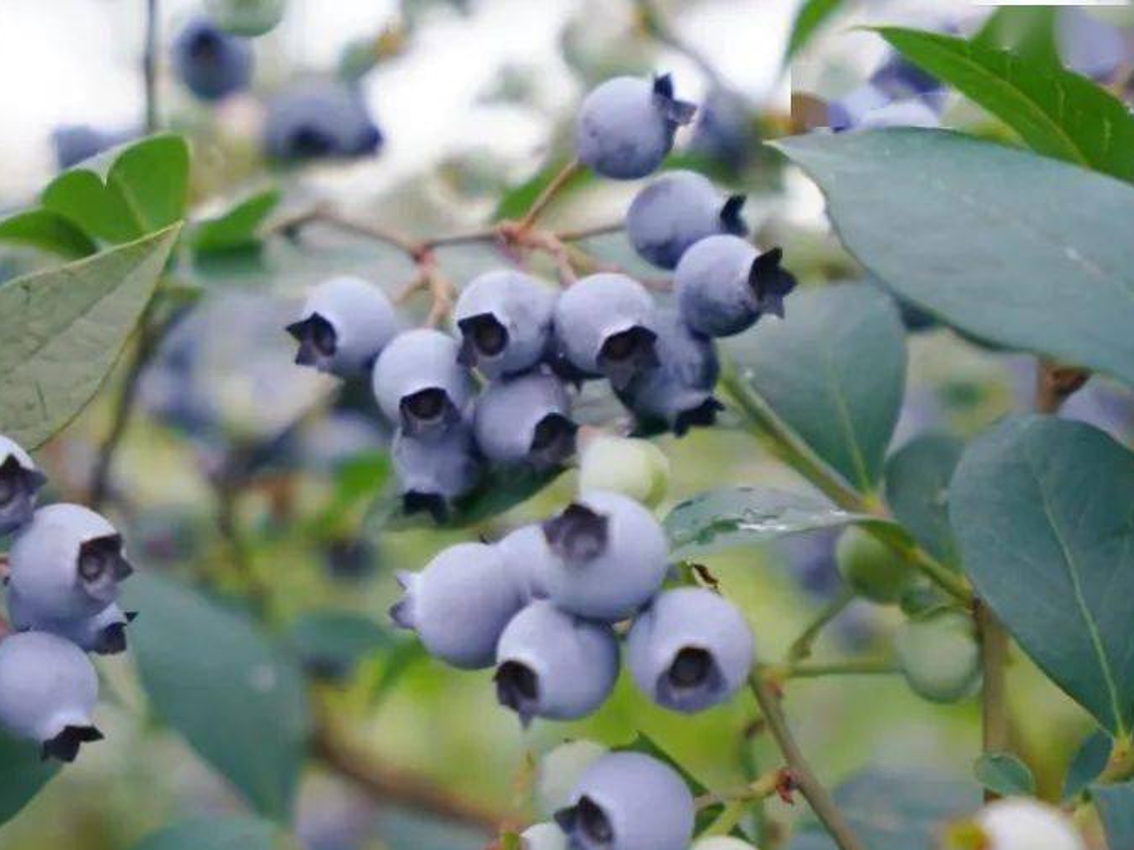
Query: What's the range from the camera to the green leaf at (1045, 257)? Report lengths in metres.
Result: 0.272 m
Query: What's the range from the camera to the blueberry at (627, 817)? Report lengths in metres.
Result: 0.276 m
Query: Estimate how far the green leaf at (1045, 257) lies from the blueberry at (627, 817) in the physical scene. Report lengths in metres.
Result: 0.071 m
